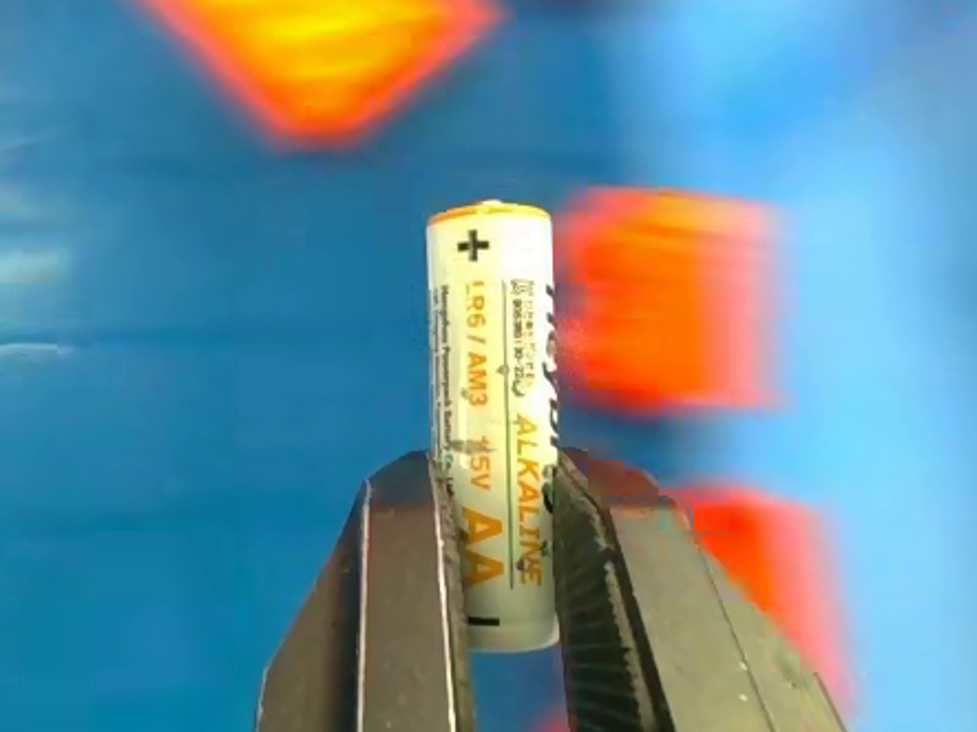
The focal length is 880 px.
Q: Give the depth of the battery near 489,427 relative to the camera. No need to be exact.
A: 4 in
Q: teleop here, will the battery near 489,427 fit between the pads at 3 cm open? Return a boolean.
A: true
